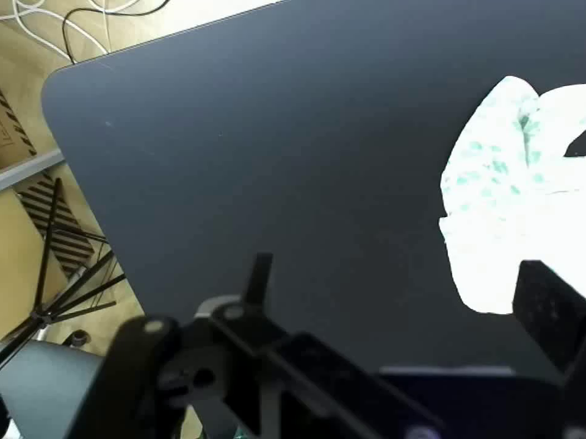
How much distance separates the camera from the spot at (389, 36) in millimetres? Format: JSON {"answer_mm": 438}
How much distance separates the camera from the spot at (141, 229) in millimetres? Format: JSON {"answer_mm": 609}
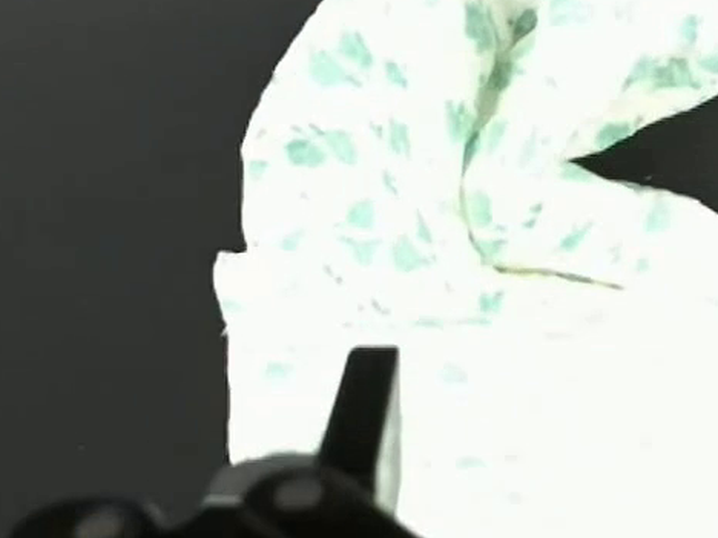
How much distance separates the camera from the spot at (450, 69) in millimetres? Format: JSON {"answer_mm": 318}
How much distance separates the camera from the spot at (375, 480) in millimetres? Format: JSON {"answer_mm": 128}
